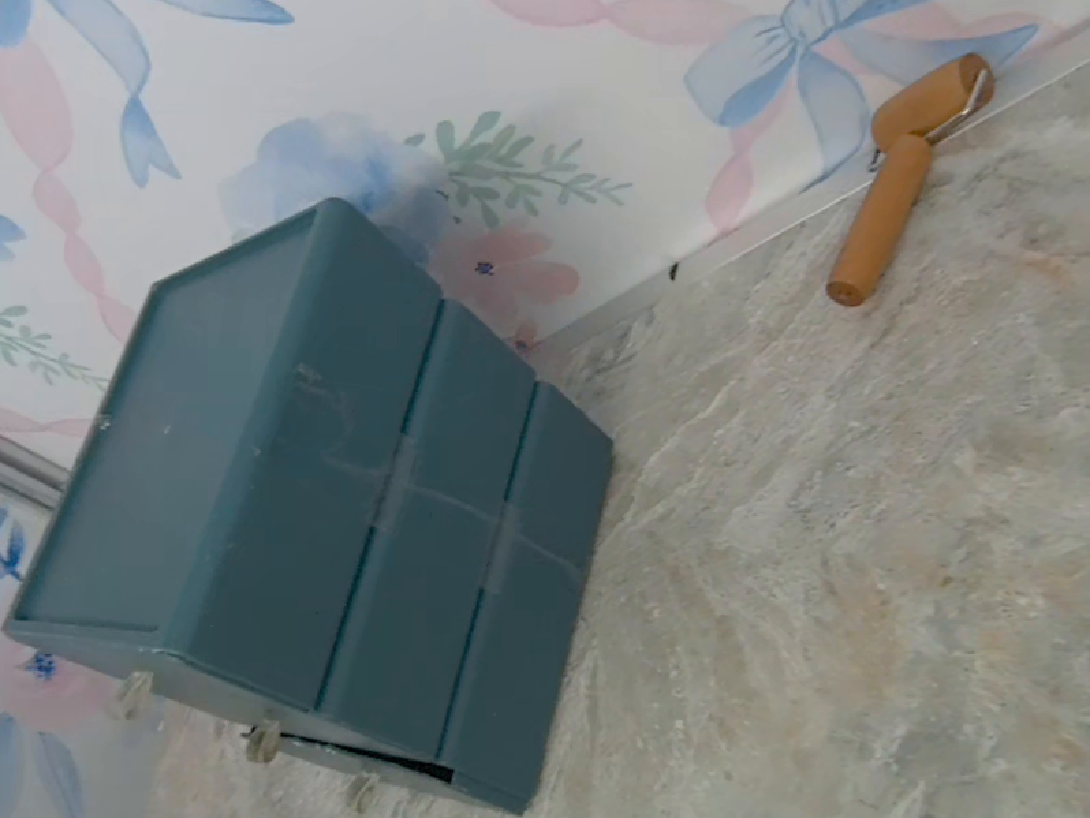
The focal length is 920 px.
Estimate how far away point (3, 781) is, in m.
0.724
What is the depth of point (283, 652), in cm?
39.6
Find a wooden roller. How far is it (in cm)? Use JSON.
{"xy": [917, 116], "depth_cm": 49.8}
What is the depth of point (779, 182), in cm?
56.1
